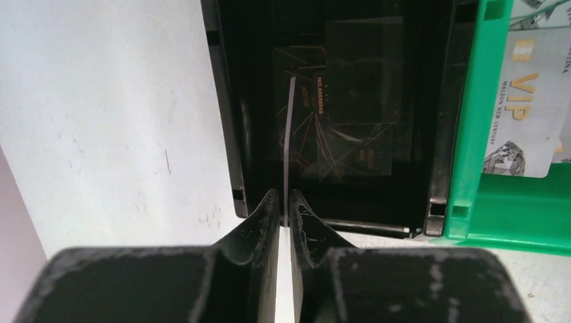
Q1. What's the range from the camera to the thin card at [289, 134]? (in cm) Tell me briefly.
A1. From the viewpoint of this photo, the thin card at [289, 134] is 22.2 centimeters away.

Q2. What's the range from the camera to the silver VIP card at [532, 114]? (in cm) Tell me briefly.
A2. From the viewpoint of this photo, the silver VIP card at [532, 114] is 17.0 centimeters away.

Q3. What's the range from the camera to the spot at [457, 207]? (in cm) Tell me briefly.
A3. From the viewpoint of this photo, the spot at [457, 207] is 14.2 centimeters away.

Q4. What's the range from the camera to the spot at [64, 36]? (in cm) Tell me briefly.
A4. From the viewpoint of this photo, the spot at [64, 36] is 26.7 centimeters away.

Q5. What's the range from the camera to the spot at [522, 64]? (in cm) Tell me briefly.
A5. From the viewpoint of this photo, the spot at [522, 64] is 16.3 centimeters away.

